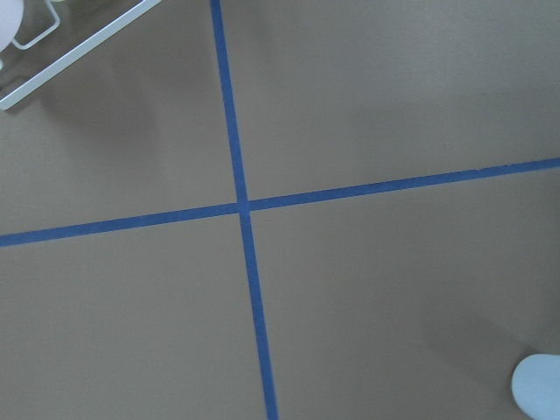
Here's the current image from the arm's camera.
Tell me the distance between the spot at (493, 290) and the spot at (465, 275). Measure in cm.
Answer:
It comes to 3 centimeters.
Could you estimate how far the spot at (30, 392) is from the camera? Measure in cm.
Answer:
It's roughly 34 centimeters from the lens.
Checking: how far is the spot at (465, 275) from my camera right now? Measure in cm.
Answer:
The spot at (465, 275) sits about 39 centimeters away.
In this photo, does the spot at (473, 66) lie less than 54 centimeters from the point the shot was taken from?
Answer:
Yes
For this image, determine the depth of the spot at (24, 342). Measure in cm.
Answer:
Around 35 centimeters.
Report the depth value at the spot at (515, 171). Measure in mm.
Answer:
Somewhere near 407 millimeters.
